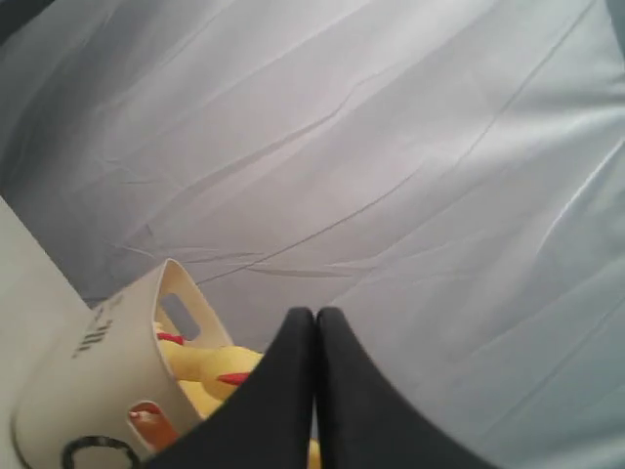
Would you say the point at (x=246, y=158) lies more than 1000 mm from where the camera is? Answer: Nope
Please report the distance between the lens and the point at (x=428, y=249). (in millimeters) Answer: Approx. 876 mm
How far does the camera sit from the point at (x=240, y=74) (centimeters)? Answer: Approx. 77.7 cm
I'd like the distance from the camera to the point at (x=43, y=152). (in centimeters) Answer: Approx. 78.1 cm
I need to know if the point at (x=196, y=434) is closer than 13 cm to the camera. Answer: Yep
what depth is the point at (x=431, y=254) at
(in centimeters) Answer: Approx. 87.9 cm
